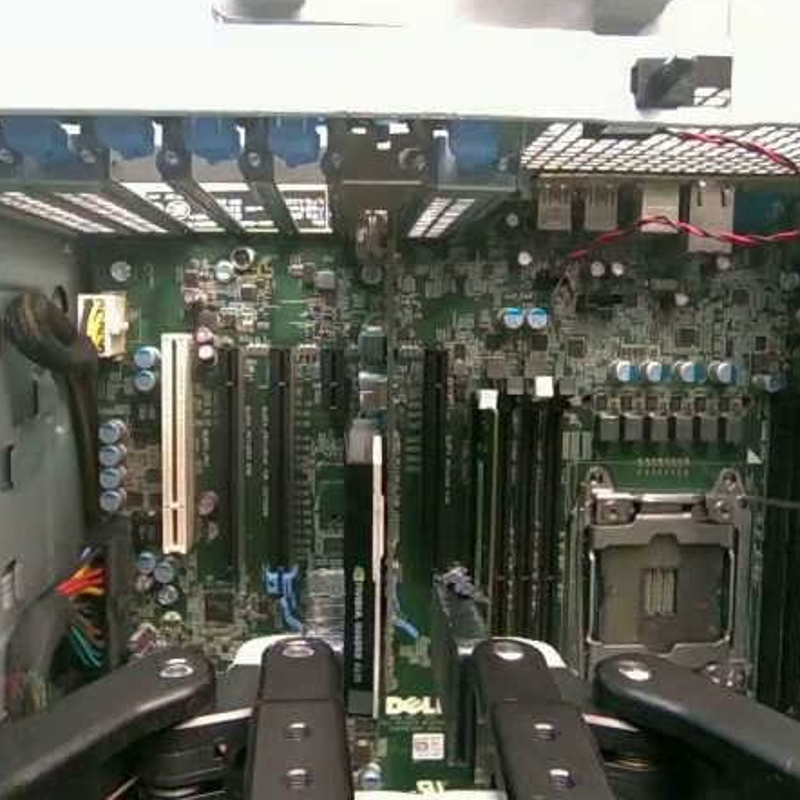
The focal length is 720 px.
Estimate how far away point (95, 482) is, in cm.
28.8
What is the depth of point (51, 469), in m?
0.260
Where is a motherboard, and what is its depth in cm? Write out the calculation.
Position in the image: (417, 428)
Edge pixels: (134, 532), (774, 452)
Span in pixels = sqrt((774 - 134)^2 + (532 - 452)^2) = 645 px
Real span: about 26.4 cm
Depth = focal length * real span / span in pixels = 720 * 26.4 / 645 = 29.5 cm
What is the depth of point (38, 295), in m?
0.230
